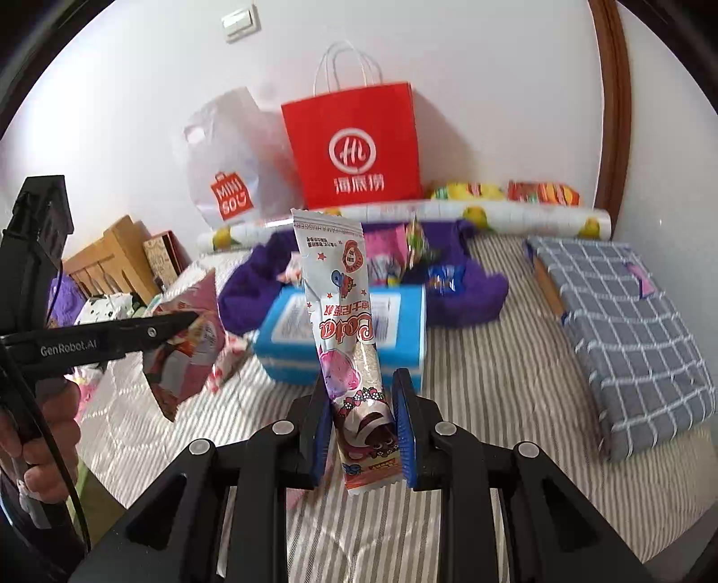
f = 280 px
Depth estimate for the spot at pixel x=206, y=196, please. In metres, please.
approximately 0.500 metres
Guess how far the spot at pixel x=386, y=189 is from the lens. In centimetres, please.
approximately 47.0 centimetres
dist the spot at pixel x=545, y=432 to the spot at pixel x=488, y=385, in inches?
approximately 2.9 inches
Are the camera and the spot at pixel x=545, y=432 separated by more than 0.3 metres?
no
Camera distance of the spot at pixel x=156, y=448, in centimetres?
approximately 21.3 centimetres
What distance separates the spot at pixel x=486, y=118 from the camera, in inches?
approximately 16.9 inches
